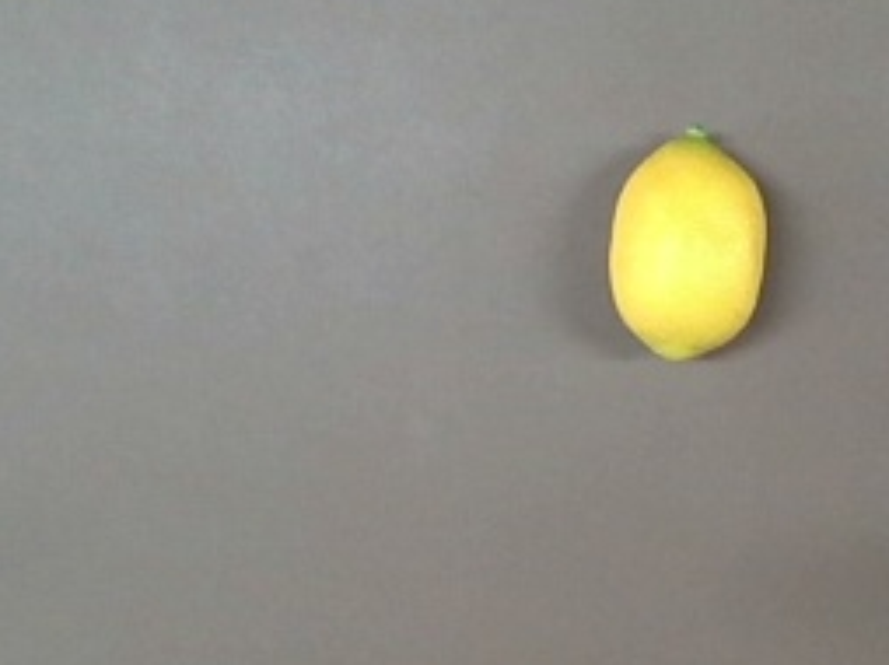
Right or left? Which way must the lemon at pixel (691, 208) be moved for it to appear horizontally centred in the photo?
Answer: left
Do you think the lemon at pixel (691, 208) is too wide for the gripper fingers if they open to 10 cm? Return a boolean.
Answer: false
